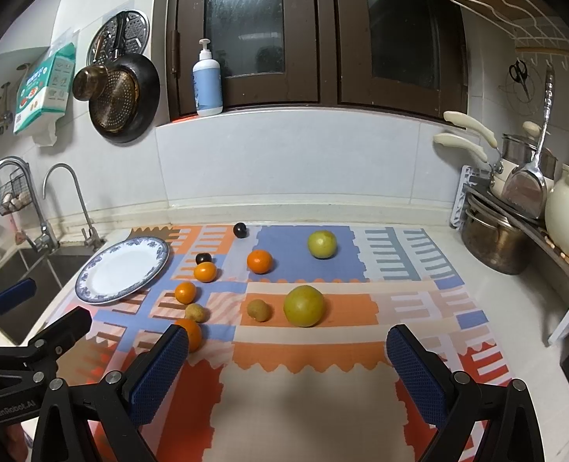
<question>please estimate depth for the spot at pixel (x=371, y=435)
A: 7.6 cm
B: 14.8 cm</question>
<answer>B</answer>
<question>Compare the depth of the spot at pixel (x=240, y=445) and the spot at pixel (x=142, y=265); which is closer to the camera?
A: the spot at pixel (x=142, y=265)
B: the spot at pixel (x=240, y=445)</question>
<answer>B</answer>
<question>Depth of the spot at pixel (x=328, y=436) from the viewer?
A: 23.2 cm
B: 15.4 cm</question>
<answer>B</answer>
